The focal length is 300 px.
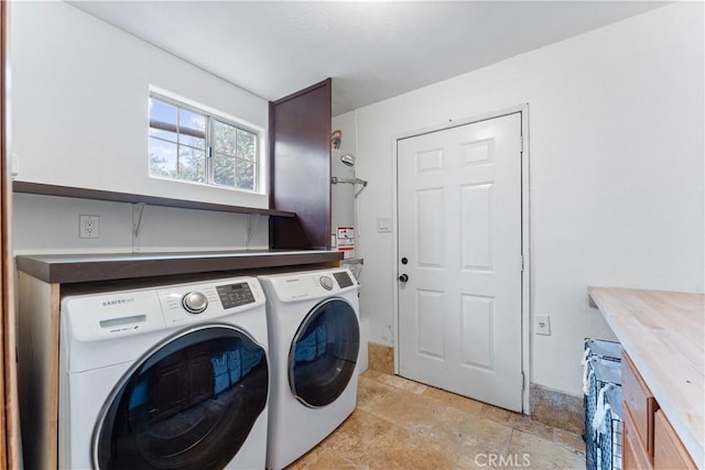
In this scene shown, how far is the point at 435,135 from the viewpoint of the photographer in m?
2.25

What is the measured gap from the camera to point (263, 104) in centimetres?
252

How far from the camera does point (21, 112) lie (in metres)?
1.39

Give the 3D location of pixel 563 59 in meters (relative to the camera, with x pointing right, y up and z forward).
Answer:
(1.26, 1.05, 1.78)

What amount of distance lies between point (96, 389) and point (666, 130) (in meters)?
2.61

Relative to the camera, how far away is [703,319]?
1.01 metres

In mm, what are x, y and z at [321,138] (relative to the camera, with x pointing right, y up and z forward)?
(-236, 728, 2236)

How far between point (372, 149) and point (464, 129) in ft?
2.51

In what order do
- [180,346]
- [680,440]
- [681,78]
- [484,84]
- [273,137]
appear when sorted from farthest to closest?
[273,137]
[484,84]
[681,78]
[180,346]
[680,440]

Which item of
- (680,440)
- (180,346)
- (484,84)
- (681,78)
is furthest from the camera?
(484,84)

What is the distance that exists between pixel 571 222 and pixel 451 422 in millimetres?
1380

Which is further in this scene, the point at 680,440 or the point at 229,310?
the point at 229,310

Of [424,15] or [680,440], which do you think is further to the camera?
[424,15]

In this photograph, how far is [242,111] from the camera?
2.37 metres

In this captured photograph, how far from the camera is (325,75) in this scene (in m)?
2.15

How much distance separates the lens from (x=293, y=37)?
1.73 m

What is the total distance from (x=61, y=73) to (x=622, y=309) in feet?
9.08

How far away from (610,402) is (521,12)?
1.83m

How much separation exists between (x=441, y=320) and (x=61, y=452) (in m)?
2.03

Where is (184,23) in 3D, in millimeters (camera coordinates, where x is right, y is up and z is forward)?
(-922, 1161, 1635)

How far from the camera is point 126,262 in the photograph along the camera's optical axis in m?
1.00

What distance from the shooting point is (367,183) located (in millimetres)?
2590

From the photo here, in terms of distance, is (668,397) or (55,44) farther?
(55,44)
